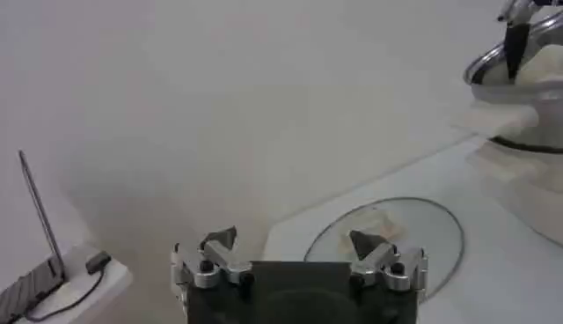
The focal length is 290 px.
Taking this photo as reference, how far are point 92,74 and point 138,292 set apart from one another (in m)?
0.736

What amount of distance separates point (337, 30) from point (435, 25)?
0.197 meters

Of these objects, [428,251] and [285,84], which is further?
[285,84]

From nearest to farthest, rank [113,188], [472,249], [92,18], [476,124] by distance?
[476,124], [472,249], [92,18], [113,188]

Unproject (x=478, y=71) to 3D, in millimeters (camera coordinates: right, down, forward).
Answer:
(270, -123, 390)

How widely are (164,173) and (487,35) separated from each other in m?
0.829

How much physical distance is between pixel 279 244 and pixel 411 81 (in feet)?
1.577

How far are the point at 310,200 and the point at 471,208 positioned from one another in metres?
0.387

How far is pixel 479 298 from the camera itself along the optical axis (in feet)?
1.136

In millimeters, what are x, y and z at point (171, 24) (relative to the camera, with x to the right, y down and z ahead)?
(-248, -315, 659)

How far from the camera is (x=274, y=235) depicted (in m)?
0.762

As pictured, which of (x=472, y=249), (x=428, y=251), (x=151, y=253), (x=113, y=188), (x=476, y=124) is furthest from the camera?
(x=151, y=253)

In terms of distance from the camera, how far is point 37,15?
689 mm

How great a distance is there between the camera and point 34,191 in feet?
1.840

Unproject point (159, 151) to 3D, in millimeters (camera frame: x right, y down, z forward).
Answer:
(-325, -29, 785)

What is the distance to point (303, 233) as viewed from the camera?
68.5cm

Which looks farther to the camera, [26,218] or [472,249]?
[26,218]

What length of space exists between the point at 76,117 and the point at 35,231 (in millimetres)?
469

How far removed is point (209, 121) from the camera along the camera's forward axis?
0.735m

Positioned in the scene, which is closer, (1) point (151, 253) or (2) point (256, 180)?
(2) point (256, 180)

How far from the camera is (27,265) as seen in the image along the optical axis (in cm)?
102.9

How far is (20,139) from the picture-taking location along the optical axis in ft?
2.701

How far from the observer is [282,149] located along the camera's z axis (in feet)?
2.416
